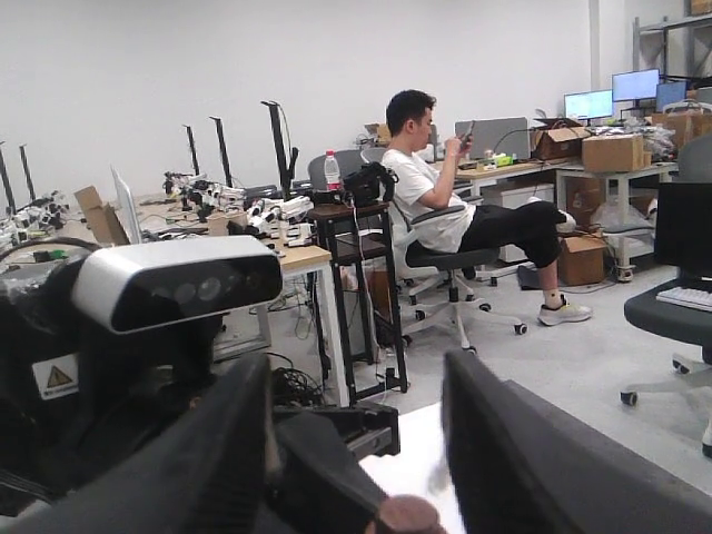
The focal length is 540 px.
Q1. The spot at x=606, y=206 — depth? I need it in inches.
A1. 143.6 inches

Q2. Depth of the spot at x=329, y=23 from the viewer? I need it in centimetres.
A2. 455.8 centimetres

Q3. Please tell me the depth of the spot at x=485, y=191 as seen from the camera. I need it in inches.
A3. 143.3 inches

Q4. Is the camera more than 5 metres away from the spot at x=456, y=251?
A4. nope

